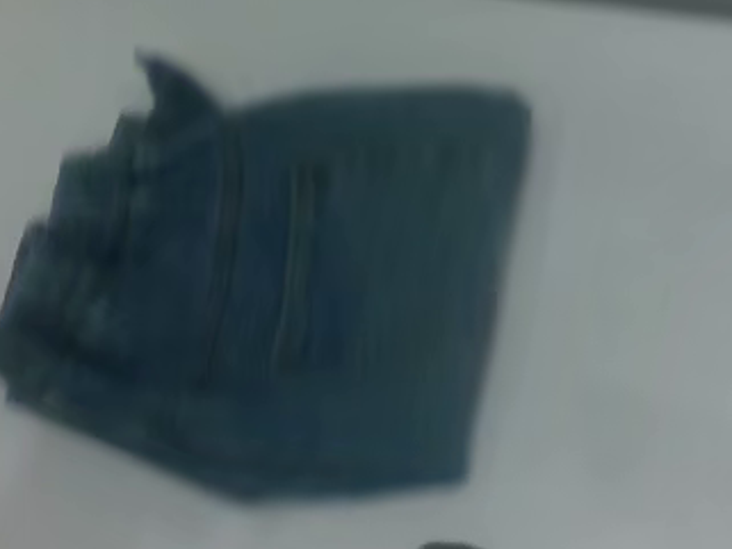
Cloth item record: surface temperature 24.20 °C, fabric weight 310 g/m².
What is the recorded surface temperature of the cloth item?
24.20 °C
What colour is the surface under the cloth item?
Whitish grey
Distance of the pants at (x=272, y=292) from the lens? Answer in mm.
737
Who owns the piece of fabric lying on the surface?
Can't tell from the photo
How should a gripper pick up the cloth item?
Pinch a fold, then lift gently
